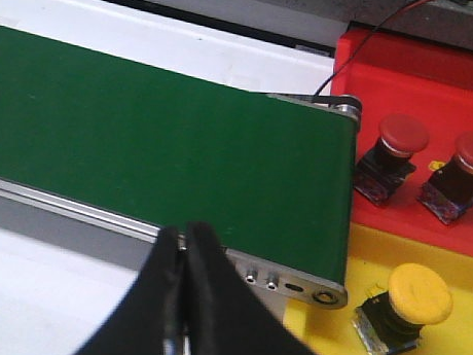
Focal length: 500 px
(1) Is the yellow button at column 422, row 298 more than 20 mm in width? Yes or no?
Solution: Yes
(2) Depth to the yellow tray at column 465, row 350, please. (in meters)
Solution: I'd estimate 0.358 m.
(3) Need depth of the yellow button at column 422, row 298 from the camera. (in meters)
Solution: I'd say 0.302 m.
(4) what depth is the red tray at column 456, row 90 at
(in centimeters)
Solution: The camera is 54.4 cm from the red tray at column 456, row 90.
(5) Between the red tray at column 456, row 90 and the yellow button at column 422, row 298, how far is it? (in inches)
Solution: Close to 12.6 in.
